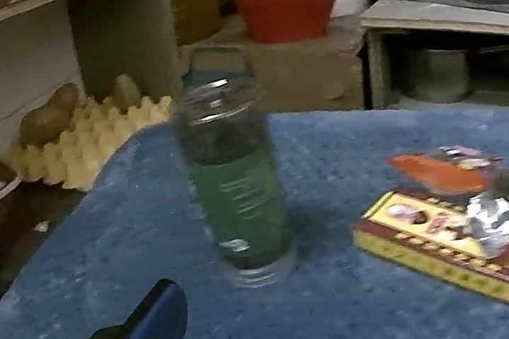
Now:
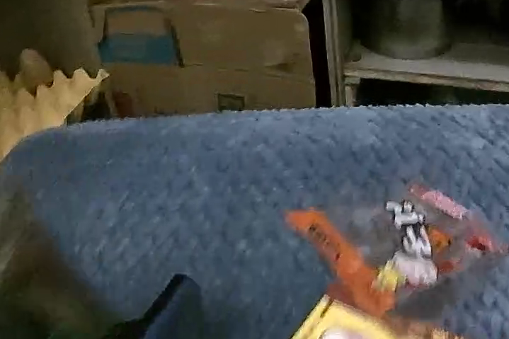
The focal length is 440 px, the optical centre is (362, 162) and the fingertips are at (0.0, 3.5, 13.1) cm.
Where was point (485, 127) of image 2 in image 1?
[488, 119]
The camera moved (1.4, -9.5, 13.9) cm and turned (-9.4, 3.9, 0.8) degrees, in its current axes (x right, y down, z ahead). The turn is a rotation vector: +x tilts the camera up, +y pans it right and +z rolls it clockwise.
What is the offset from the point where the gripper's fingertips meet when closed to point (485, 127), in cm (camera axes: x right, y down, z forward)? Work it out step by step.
In image 1: (488, 119)
Lens distortion: small
With the camera's turn undone = (488, 119) rotated by (9.4, -3.9, -0.8) degrees = (458, 44)
Disparity in y = 44 - 127 = -83 px
Pixels from centre = 44 - 162 = -118 px
Depth = (focal length × move down - pixels from centre × move ahead) / disparity = (440 × (-9.5) - (-118) × 13.9) / (-83) = (-4180 - (-1640.2)) / (-83) = -2539.8 / (-83) = 30.6 cm
Right of the camera ≈ 8.8 cm
Down from the camera ≈ -2.5 cm
From the fingertips = (right, down, depth) - fingertips = (8.8, -2.5, 30.6) - (0.0, 3.5, 13.1) = (8.8, -6.0, 17.5) cm
Is that point where the fingertips would close? no
